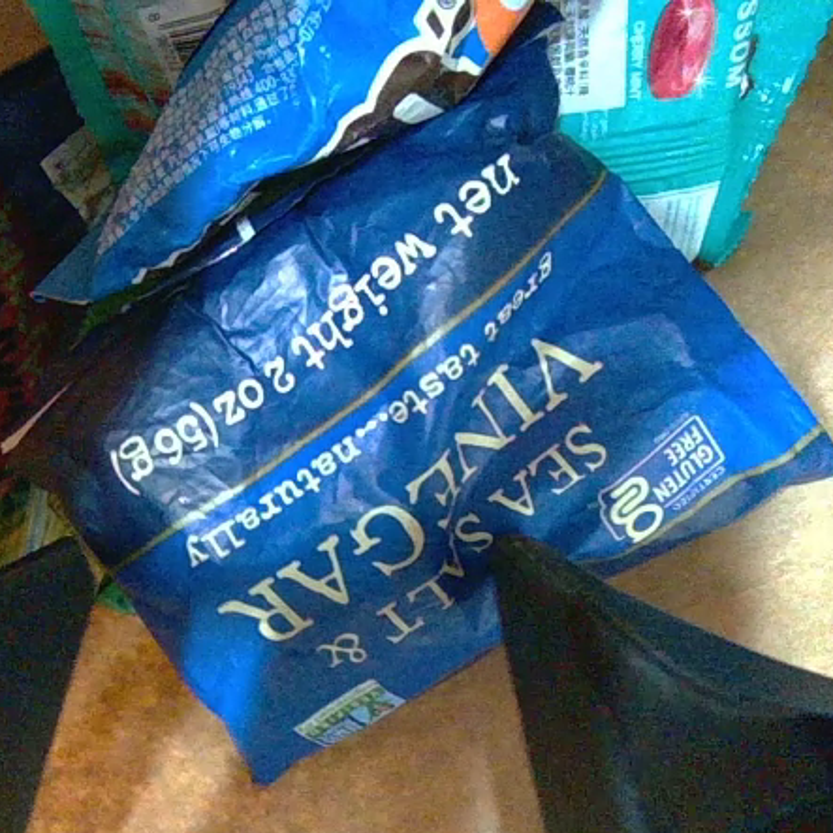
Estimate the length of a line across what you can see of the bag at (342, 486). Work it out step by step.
True size ≈ 13.2 cm
Opposite edges: (146, 622), (679, 256)
Size in the image = √((679 − 146)² + (622 − 256)²) = 647 px
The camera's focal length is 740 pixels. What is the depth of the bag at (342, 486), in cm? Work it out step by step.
Distance from the camera = focal length × true size / size in the image = 740 × 13.2 / 647 = 15.1 cm
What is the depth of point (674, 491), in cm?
14.2
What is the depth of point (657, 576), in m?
0.177
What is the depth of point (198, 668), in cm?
15.7
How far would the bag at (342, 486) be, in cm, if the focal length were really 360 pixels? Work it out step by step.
Distance from the camera = focal length × true size / size in the image = 360 × 13.2 / 647 = 7.3 cm
